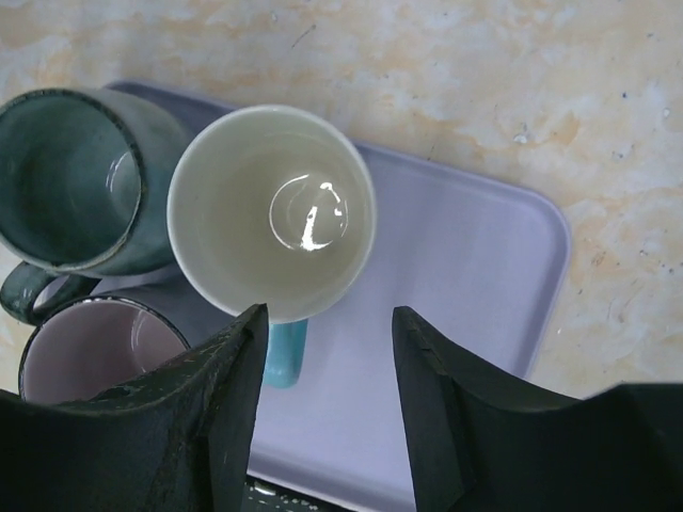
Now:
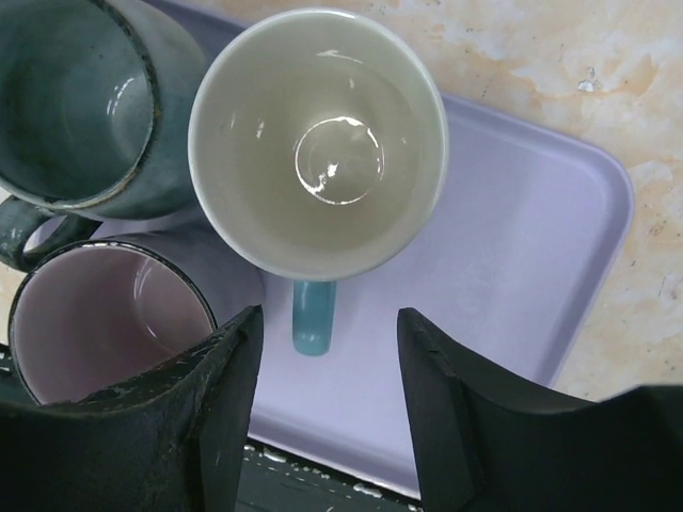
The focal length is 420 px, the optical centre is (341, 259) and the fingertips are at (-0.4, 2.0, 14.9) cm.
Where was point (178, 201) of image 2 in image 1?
[166, 257]
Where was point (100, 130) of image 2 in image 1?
[100, 199]
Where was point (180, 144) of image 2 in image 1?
[165, 211]
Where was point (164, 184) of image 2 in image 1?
[153, 244]
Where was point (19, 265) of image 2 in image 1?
[29, 320]
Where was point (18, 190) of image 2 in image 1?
[29, 256]
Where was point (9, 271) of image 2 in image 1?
[19, 325]
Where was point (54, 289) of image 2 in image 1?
[60, 341]
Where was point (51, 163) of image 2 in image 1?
[58, 231]
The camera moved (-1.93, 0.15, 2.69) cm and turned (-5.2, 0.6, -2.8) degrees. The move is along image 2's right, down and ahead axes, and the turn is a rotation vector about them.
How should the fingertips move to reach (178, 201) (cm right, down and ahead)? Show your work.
In image 1: (166, 257)
Lens distortion: small
Corrected for the turn = (166, 257) rotated by (5.2, -0.6, 2.8) degrees = (161, 210)
Disparity in x = 161 - 178 = -17 px
Pixels from centre = 161 - 341 = -180 px
Depth = (focal length * move right - pixels from centre * move ahead) / disparity = (420 * (-1.93) - (-180) * 2.69) / (-17) = (-810.6 - (-484.2)) / (-17) = -326.4 / (-17) = 19.2 cm
Right of the camera = (x - centre x) * depth / focal length = (178 - 341) * 19.2 / 420 = -7.5 cm
Down from the camera = (y - centre y) * depth / focal length = (201 - 259) * 19.2 / 420 = -2.7 cm
From the fingertips = (right, down, depth) - fingertips = (-7.5, -2.7, 19.2) - (-0.4, 2.0, 14.9) = (-7.1, -4.7, 4.3) cm
Would the fingertips close on that exact spot? no
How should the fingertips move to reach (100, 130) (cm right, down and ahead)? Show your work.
In image 1: (100, 199)
Lens distortion: small
Corrected for the turn = (100, 199) rotated by (5.2, -0.6, 2.8) degrees = (94, 147)
Disparity in y = 147 - 130 = 17 px
Pixels from centre = 147 - 259 = -112 px
Depth = (focal length * move down - pixels from centre * move ahead) / disparity = (420 * 0.15 - (-112) * 2.69) / 17 = (63 - (-301.28)) / 17 = 364.28 / 17 = 21.4 cm
Right of the camera: about -12.4 cm
Down from the camera: about -6.7 cm
From the fingertips = (right, down, depth) - fingertips = (-12.4, -6.7, 21.4) - (-0.4, 2.0, 14.9) = (-12.0, -8.7, 6.5) cm
Would the fingertips close on that exact spot? no
